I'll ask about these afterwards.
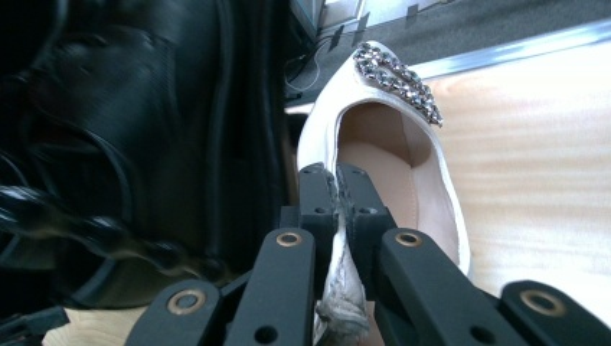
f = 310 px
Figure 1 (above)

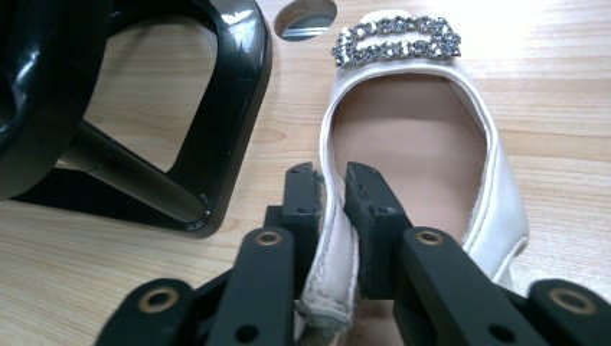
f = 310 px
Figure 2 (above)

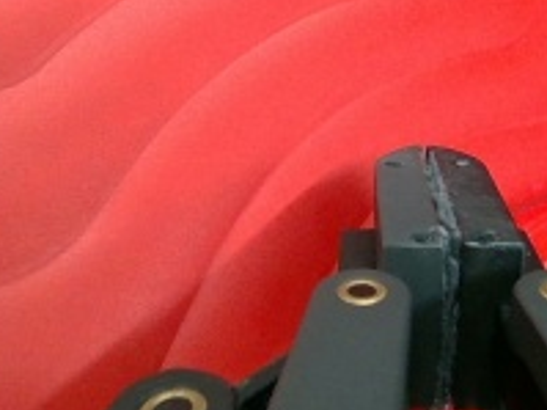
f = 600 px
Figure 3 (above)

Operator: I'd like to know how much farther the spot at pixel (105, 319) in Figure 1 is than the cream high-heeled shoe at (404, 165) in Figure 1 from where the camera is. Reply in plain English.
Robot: Relative to the cream high-heeled shoe at (404, 165) in Figure 1, the spot at pixel (105, 319) in Figure 1 is further back by 0.265 m.
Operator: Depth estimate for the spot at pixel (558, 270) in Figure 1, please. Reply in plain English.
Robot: Seen from the camera, the spot at pixel (558, 270) in Figure 1 lies at a depth of 0.205 m.
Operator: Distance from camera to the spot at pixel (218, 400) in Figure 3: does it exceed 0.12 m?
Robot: no
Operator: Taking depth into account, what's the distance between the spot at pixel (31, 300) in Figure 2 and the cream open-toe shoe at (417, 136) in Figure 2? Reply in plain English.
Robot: In the real scene, the spot at pixel (31, 300) in Figure 2 and the cream open-toe shoe at (417, 136) in Figure 2 are separated by 0.251 m, point to point.
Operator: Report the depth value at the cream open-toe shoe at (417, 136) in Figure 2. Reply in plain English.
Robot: The cream open-toe shoe at (417, 136) in Figure 2 sits 0.167 m from the camera.
